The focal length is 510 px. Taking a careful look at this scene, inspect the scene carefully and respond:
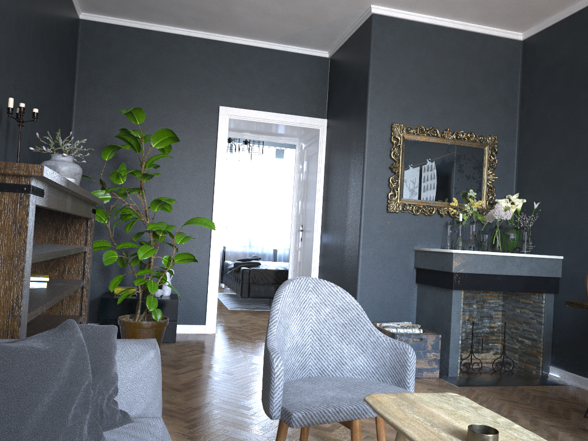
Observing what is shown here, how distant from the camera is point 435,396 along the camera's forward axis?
56.4 inches

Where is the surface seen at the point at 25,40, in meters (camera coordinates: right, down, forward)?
(-1.64, -1.15, 3.11)

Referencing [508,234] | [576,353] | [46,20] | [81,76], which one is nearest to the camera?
[46,20]

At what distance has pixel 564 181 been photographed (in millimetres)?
4124

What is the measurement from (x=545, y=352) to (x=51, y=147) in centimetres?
392

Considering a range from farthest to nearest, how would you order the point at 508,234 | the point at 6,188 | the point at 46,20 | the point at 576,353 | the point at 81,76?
the point at 81,76, the point at 508,234, the point at 576,353, the point at 46,20, the point at 6,188

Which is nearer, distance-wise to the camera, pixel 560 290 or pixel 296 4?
pixel 560 290

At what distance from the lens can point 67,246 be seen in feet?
10.8

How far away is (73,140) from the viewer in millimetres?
4792

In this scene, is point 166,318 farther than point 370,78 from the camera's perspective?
No

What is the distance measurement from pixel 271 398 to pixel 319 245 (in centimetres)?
368

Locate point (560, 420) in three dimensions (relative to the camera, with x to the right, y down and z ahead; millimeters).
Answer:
(1571, 1131, 2999)

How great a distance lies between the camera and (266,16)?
4662 mm

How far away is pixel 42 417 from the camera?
1.08 metres

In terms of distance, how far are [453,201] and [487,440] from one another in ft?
11.9

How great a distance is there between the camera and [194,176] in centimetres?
507

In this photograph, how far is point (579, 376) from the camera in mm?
3819

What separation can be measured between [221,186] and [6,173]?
3389 millimetres

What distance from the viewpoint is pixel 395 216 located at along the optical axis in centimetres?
438

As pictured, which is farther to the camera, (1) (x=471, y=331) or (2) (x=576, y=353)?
(1) (x=471, y=331)

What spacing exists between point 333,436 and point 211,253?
2835mm

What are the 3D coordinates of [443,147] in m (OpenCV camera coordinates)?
(1.31, -0.72, 4.48)

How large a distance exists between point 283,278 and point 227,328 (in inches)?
74.9
